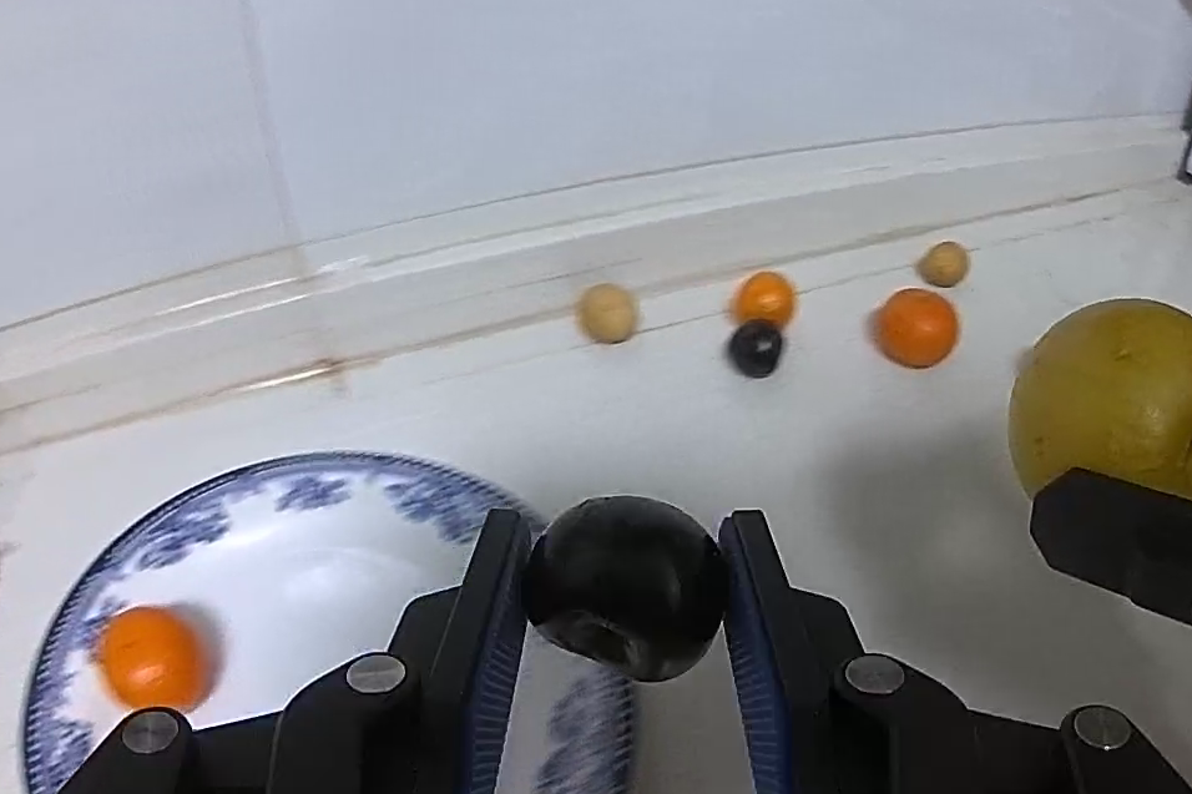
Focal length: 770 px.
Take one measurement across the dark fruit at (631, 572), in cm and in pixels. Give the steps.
Actual size: about 2.7 cm
Endpoints: (593, 660), (663, 502)
Apparent size = sqrt((663 - 593)^2 + (660 - 502)^2) = 173 px
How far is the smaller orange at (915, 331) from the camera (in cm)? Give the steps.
Actual size: about 3.8 cm
Endpoints: (915, 288), (915, 368)
Apparent size = 368 - 288 = 80 px
Distance = focal length * actual size / apparent size = 770 * 3.8 / 80 = 36.6 cm
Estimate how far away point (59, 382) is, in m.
0.298
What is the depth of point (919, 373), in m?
0.359
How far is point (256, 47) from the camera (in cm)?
27.0
